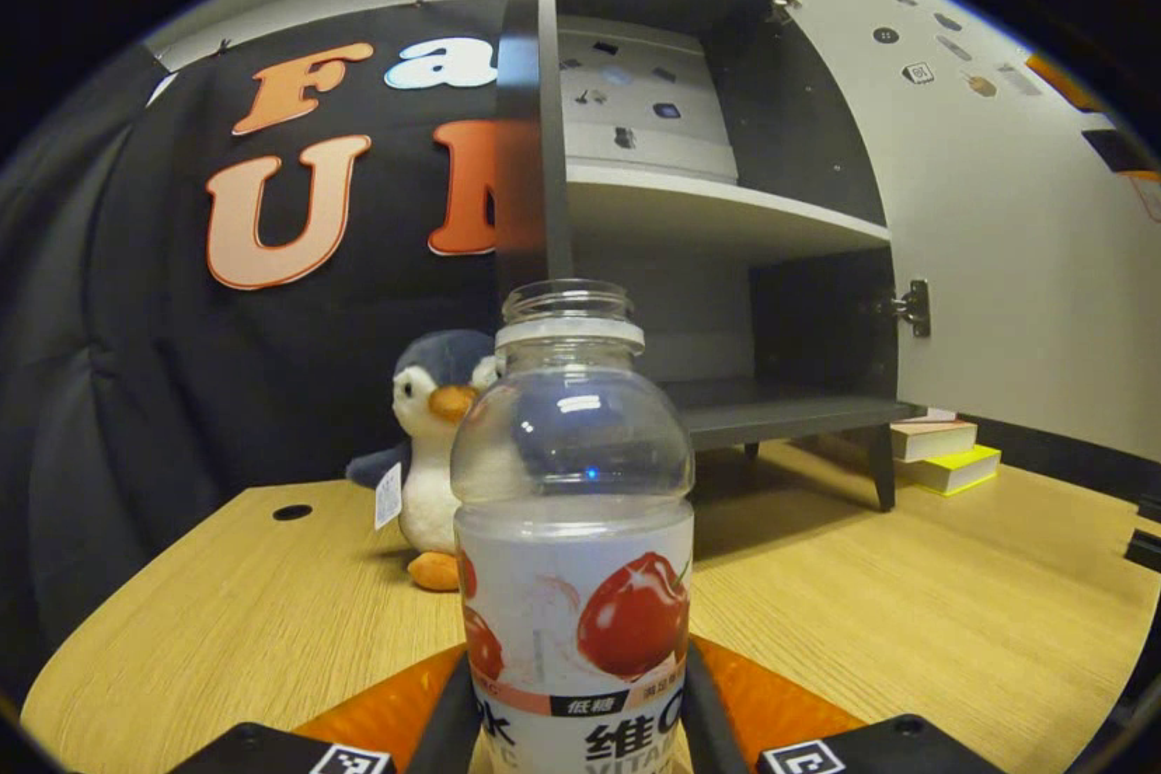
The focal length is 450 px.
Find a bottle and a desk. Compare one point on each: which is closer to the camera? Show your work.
Bottle: at (575, 564), depth ≈ 8.6 cm
Desk: at (269, 620), depth ≈ 27.5 cm
Comparison: 8.6 < 27.5
Answer: bottle
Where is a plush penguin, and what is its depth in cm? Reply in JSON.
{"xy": [435, 445], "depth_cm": 34.7}
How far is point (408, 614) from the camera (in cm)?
30.4
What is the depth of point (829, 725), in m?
0.070
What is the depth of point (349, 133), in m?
0.539
